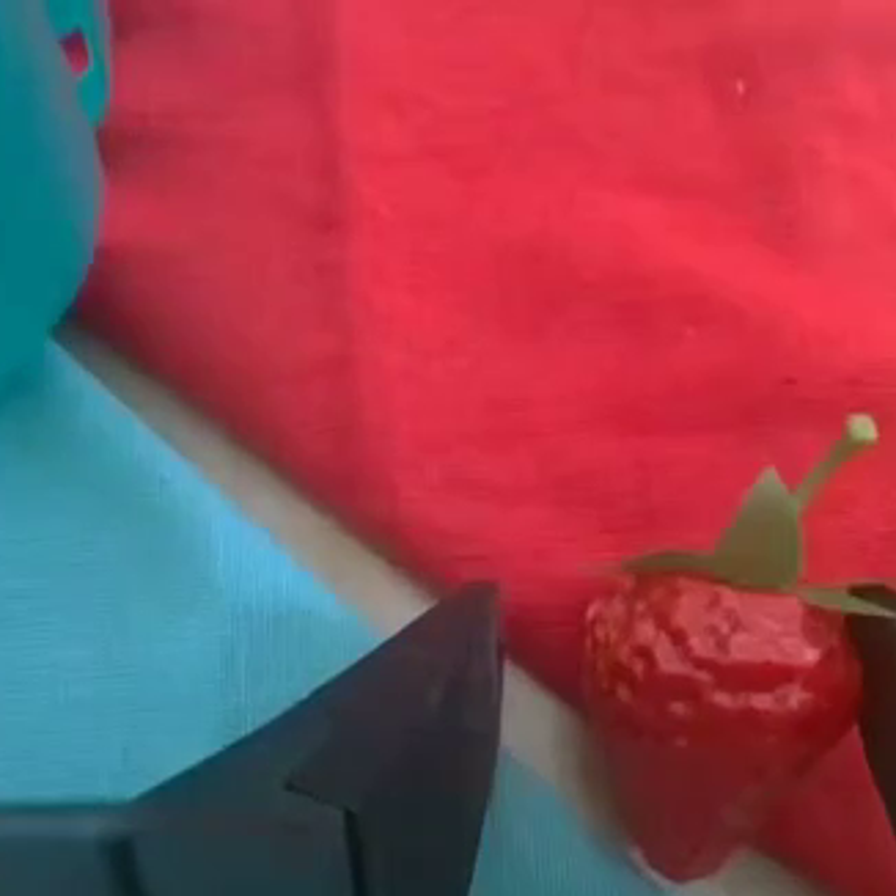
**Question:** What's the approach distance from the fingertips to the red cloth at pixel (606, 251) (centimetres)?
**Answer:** Estimated 4.9 cm.

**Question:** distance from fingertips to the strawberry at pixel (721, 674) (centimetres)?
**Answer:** I'd put it at 1.7 cm.

